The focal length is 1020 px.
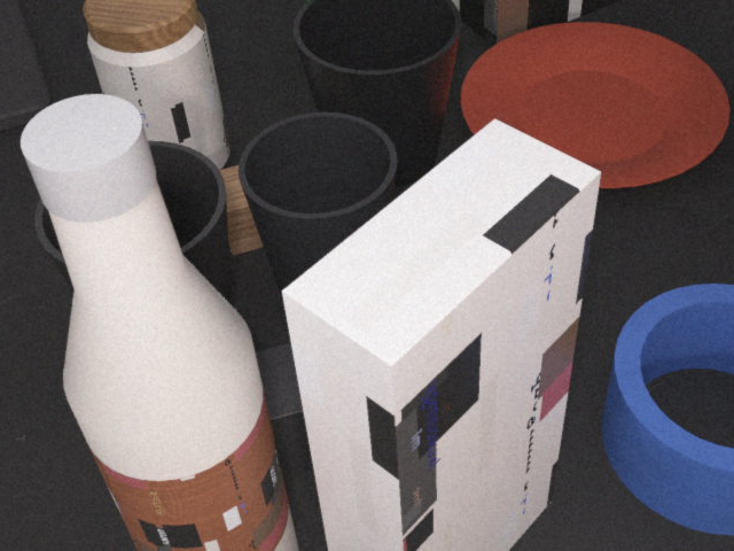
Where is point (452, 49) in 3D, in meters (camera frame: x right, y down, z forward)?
(0.043, -0.114, 0.518)

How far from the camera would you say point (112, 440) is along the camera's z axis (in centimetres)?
30.9

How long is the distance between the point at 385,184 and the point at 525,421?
13.1 centimetres

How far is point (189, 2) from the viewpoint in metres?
0.516

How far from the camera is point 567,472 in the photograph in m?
0.446

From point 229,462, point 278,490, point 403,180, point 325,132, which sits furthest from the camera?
point 403,180

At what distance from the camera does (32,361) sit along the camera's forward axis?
0.506m

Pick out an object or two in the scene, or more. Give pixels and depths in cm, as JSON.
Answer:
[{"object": "box", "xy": [446, 350], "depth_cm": 27.5}, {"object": "jar", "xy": [161, 69], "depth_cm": 51.8}, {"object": "cup", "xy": [380, 47], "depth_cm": 58.2}]

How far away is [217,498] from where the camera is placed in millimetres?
337

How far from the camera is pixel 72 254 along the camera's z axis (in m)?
0.271

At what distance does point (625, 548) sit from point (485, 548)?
0.218 feet

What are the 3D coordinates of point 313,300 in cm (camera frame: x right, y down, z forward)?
(-1.4, 0.6, 26.9)

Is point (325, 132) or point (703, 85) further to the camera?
point (703, 85)

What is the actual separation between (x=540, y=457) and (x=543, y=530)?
0.052m

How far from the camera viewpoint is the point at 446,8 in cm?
54.2

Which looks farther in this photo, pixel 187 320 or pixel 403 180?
pixel 403 180

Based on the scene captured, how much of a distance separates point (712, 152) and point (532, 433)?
0.282 m

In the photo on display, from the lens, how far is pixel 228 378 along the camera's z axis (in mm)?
311
